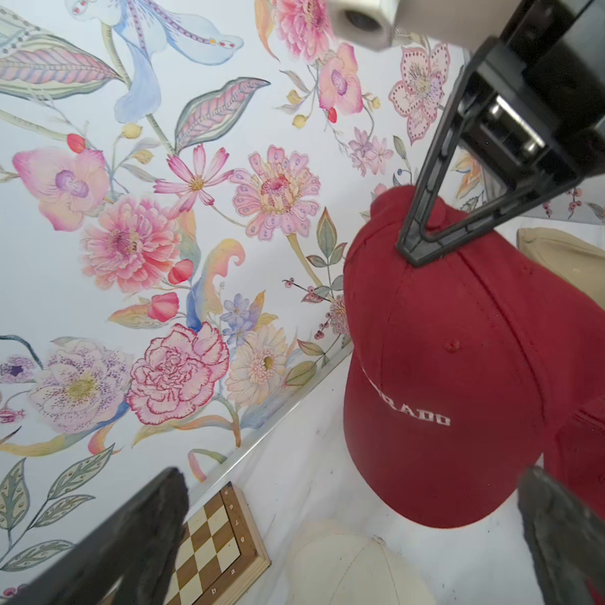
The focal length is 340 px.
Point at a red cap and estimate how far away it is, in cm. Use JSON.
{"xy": [487, 349], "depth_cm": 16.3}
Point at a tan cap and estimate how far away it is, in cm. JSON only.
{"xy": [343, 568], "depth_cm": 29.5}
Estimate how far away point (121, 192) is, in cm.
41.9
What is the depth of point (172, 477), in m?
0.091
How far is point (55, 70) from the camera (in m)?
0.366
